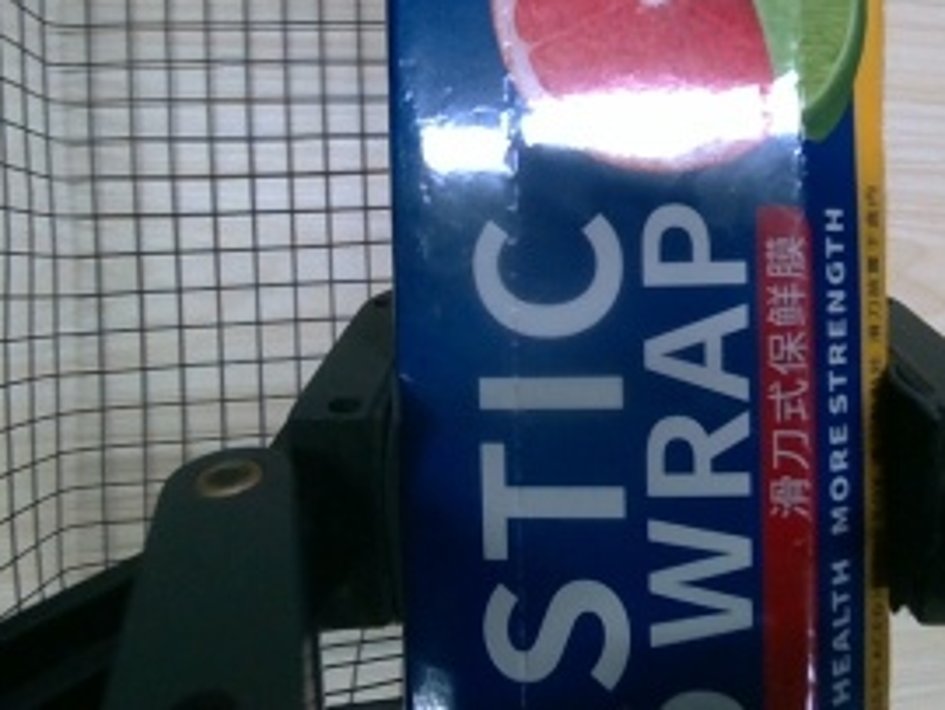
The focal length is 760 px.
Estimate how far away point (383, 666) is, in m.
0.271
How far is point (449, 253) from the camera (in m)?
0.074
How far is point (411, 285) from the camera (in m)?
0.075
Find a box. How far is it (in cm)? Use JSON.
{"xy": [638, 61], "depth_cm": 7.4}
